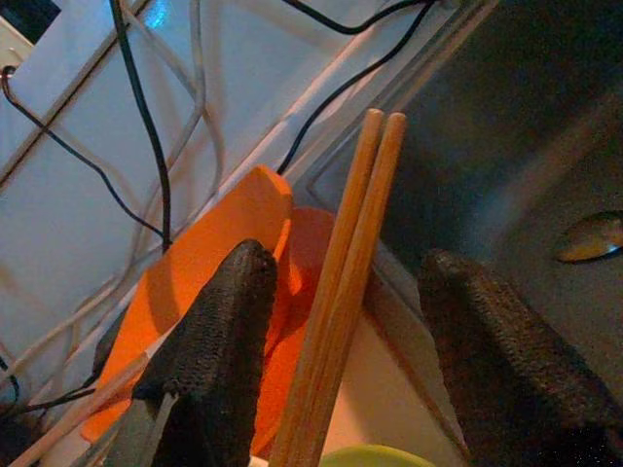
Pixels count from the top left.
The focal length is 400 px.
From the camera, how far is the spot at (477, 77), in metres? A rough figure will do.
0.34 metres
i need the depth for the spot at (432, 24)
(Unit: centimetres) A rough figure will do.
37 centimetres
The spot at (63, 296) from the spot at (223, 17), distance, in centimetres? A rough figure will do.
34 centimetres
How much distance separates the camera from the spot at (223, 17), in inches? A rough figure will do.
14 inches
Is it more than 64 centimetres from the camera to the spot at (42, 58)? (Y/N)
N
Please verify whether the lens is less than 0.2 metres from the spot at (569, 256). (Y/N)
N
